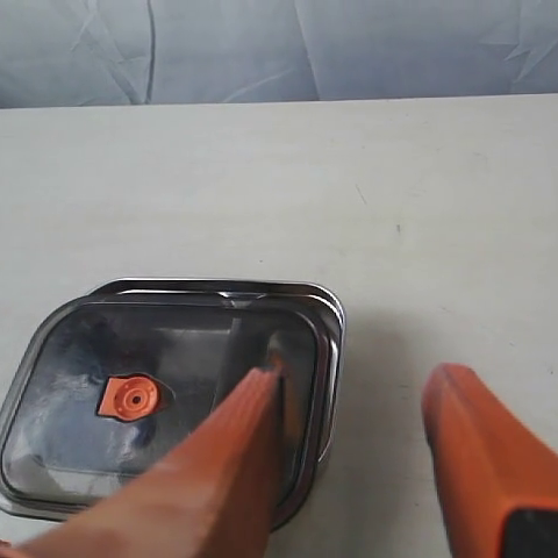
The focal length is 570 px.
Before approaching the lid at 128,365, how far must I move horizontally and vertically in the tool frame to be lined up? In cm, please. 16.4 cm to the left; 14.6 cm down.
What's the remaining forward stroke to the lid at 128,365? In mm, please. Approximately 260 mm.
